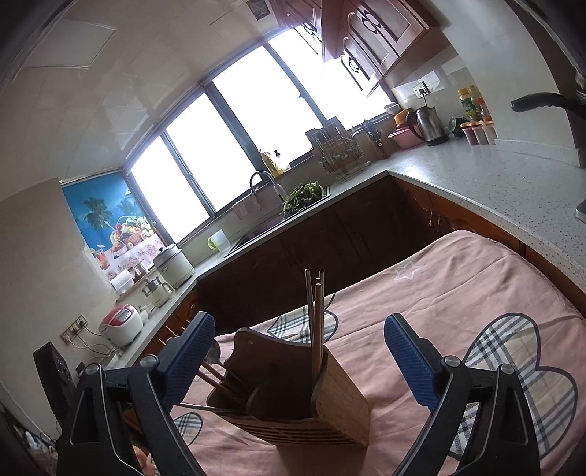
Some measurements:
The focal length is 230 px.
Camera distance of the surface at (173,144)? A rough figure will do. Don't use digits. one thousand eight hundred twenty-nine millimetres
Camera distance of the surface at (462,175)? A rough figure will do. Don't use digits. four hundred ninety-six millimetres
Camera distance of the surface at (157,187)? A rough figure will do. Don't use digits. two thousand thirty millimetres
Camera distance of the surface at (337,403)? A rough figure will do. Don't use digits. one hundred sixty-eight millimetres
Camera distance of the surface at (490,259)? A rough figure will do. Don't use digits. two hundred eighty millimetres
